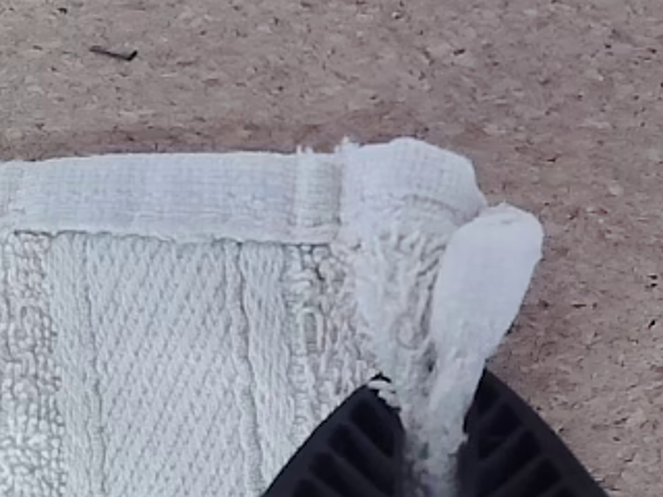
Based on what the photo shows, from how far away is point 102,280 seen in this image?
0.13m

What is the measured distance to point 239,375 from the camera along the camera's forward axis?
128mm

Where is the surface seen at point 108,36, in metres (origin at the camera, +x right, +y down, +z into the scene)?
(-0.027, -0.025, 0.133)

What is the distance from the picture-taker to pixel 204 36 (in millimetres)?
132

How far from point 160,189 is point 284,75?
0.76 inches

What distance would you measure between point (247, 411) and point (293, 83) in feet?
0.12

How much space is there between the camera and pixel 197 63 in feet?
0.43

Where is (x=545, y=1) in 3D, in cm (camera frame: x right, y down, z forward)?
(2.5, -2.9, 12.9)

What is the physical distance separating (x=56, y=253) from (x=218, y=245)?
20 millimetres

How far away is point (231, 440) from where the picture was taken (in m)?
0.13

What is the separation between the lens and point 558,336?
0.417ft

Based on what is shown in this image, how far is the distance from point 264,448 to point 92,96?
46 millimetres

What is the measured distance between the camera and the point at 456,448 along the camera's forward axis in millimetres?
127

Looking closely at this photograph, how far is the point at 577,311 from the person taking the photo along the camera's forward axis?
0.13 m

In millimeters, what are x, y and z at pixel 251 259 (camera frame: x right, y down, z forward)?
(-9, 1, 128)

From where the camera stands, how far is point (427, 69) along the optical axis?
130 millimetres

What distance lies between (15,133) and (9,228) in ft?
0.04

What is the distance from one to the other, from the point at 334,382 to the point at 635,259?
3.7 centimetres
